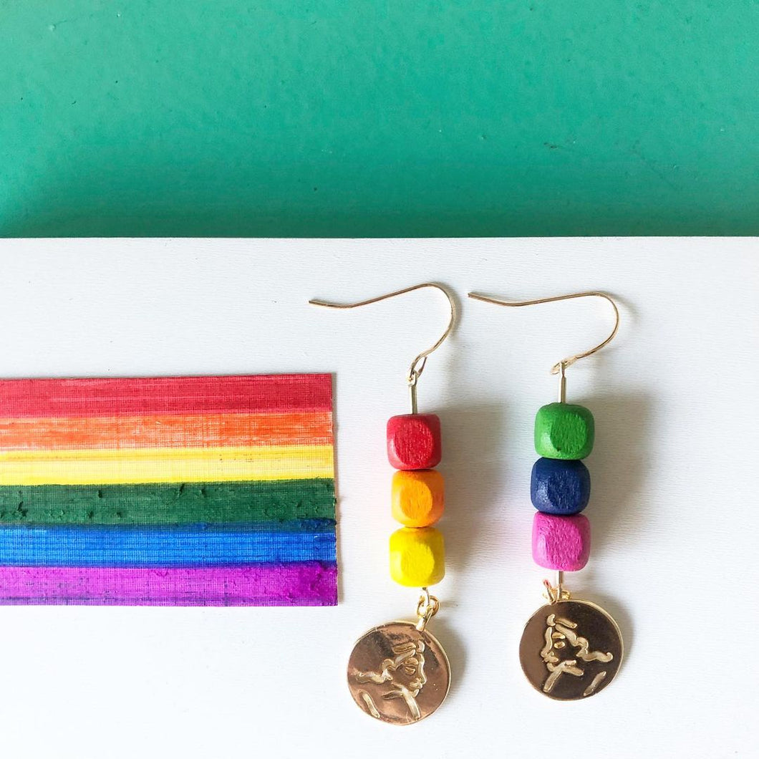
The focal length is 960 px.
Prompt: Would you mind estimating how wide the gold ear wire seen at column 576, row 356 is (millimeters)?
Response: 25 mm

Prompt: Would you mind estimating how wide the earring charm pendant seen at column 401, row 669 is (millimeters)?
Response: 18 mm

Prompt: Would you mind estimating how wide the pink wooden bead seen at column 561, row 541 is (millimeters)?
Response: 10 mm

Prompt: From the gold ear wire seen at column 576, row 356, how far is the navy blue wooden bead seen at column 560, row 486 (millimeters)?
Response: 23 mm

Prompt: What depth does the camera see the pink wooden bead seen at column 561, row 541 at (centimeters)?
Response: 16.0 cm

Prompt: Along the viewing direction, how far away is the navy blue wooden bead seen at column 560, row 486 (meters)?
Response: 0.159 m

